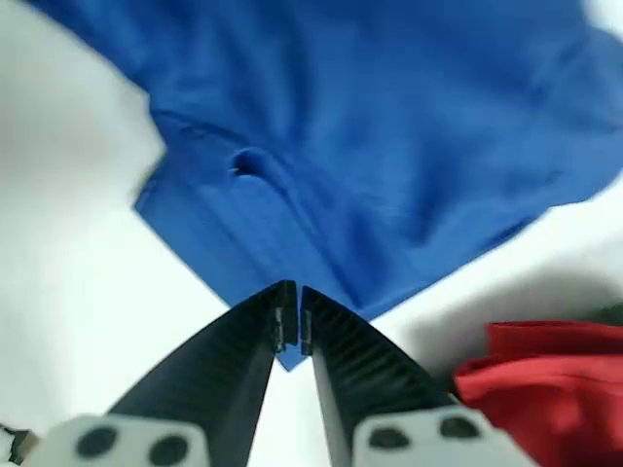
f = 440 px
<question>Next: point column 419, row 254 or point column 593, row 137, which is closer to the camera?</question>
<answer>point column 593, row 137</answer>
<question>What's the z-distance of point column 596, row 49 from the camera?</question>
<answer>146 mm</answer>
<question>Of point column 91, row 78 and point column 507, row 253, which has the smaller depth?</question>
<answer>point column 91, row 78</answer>
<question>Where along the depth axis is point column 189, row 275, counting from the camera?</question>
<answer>204 mm</answer>
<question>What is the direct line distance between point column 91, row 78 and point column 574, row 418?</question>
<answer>240 mm</answer>
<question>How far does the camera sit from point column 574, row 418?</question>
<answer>185 mm</answer>
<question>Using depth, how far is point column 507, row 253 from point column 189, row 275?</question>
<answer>147 mm</answer>
